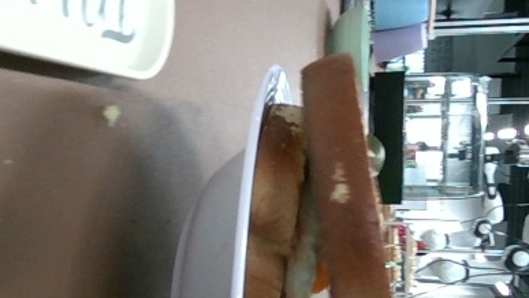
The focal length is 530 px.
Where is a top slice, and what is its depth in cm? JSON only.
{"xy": [351, 209], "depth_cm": 16.3}
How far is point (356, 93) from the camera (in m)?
0.177
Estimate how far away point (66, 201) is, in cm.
18.4
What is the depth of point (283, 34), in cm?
51.5
